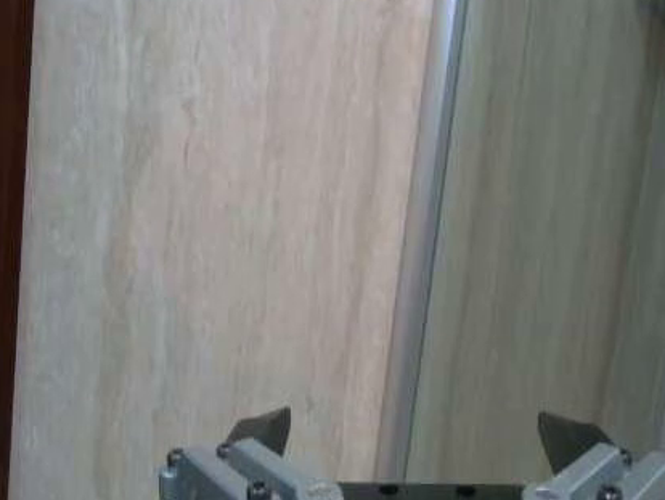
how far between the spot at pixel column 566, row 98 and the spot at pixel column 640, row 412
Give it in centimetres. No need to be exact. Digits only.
28
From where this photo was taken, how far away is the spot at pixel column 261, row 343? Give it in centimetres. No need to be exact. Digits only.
65
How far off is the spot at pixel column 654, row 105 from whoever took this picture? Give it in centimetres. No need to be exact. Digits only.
52
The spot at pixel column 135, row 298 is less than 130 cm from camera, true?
yes
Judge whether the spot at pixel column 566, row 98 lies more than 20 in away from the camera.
yes
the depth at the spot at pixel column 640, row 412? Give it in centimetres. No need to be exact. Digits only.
52
